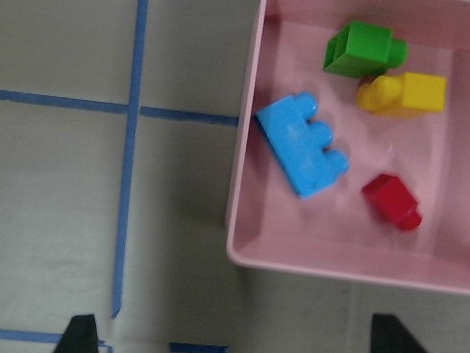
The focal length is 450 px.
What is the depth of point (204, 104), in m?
0.451
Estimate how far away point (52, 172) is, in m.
0.445
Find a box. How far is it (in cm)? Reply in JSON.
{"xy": [450, 154], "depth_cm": 46.3}
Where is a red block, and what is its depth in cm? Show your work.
Location: (386, 192)
Opposite edges: (375, 179), (413, 228)
Span in the image = sqrt((413 - 375)^2 + (228 - 179)^2) = 62 px
Real span: about 5.8 cm
Distance = focal length * real span / span in the image = 450 * 5.8 / 62 = 42.1 cm
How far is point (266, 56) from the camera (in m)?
0.451
